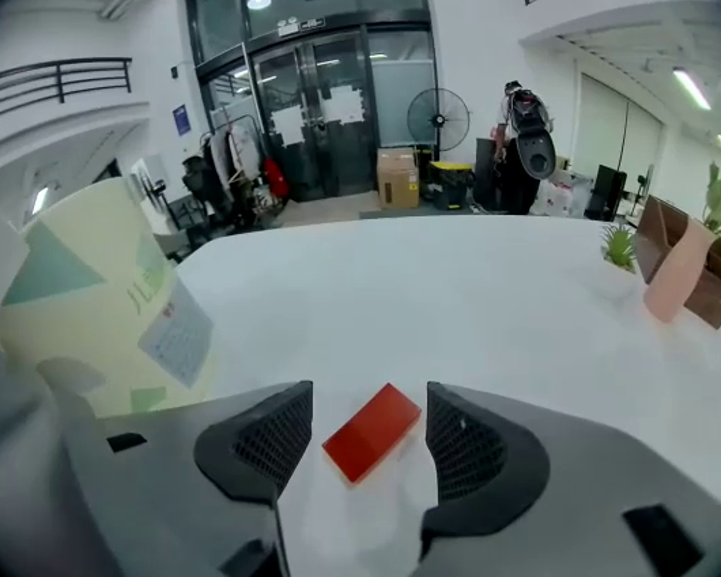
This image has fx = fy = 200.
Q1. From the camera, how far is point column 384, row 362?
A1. 0.16 m.

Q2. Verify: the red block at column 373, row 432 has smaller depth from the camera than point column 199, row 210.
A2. Yes.

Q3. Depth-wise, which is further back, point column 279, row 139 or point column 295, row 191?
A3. Point column 295, row 191.

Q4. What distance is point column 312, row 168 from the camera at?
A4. 2.88 m.

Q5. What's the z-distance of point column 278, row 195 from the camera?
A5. 2.73 m.

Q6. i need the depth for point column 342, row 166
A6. 2.87 m.

